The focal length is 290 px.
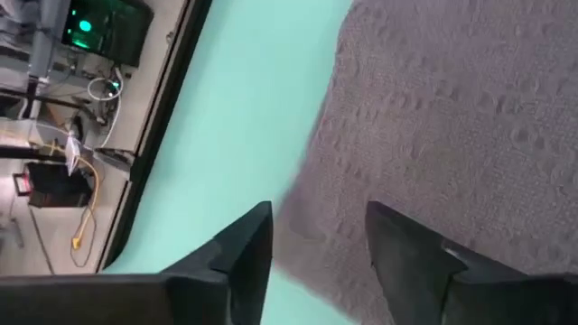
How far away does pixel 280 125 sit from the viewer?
21.6 cm

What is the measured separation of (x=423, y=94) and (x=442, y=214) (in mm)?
64

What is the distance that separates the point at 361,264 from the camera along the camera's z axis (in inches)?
6.58

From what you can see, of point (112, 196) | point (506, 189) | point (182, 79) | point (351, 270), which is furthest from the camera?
point (112, 196)

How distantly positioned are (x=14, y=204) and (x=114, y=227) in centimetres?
397.5

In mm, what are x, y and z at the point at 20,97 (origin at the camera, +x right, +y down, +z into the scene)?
(-2123, -539, 2264)

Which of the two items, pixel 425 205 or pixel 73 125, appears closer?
pixel 425 205

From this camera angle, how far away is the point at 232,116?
250 millimetres

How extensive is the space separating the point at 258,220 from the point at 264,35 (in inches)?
7.64

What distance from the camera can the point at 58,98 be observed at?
2.22 m

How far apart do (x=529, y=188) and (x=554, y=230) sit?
0.061ft

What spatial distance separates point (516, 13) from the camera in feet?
0.44

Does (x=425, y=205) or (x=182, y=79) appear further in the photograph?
(x=182, y=79)

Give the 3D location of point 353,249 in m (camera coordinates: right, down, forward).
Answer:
(0.036, 0.049, 0.171)

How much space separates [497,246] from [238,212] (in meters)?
0.17

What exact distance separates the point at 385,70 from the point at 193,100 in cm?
19.1

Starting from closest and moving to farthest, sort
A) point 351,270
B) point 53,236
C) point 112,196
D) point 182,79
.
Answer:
point 351,270
point 182,79
point 112,196
point 53,236

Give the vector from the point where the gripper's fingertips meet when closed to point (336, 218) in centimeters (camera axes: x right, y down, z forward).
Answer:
(1.7, 1.4, 7.1)

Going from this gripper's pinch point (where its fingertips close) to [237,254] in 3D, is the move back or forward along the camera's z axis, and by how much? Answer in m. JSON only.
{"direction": "back", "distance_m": 0.043}

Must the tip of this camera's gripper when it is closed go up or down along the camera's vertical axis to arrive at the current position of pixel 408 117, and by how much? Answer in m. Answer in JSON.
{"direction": "up", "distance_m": 0.045}

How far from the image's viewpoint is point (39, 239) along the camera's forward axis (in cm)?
271.4

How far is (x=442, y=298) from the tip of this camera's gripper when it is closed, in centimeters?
5.4

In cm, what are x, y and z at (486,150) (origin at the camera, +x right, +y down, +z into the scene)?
(9.2, -0.7, 13.6)

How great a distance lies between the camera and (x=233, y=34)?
26.2cm

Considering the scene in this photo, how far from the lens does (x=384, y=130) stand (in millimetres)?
168

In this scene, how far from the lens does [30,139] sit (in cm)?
246.7

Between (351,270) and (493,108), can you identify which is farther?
(351,270)
